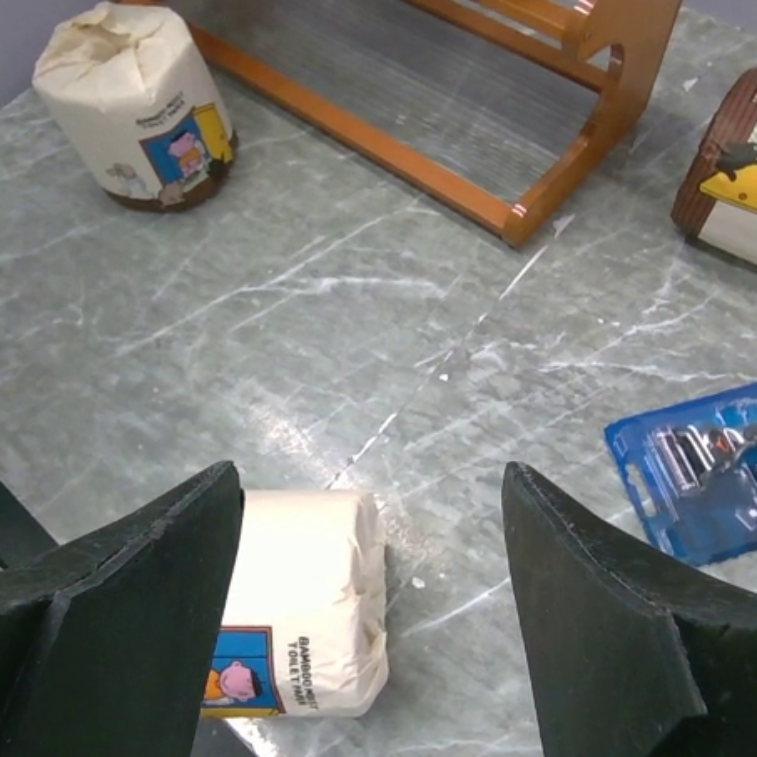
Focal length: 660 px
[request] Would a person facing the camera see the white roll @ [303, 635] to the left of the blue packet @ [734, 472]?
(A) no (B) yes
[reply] A
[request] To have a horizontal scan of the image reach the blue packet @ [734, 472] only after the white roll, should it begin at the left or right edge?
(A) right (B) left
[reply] B
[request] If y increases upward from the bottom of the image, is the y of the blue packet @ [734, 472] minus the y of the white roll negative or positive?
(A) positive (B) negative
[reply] A
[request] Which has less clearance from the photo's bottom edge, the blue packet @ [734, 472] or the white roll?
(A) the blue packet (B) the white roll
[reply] B
